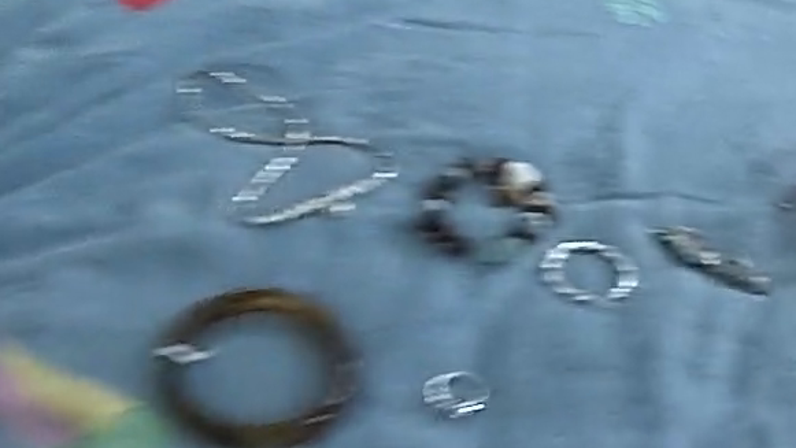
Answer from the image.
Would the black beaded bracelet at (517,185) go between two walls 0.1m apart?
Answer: Yep
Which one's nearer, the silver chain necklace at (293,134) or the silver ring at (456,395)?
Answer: Of the silver chain necklace at (293,134) and the silver ring at (456,395), the camera is closer to the silver ring.
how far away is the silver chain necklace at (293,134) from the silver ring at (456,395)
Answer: The silver ring at (456,395) and the silver chain necklace at (293,134) sit about 0.172m from each other.
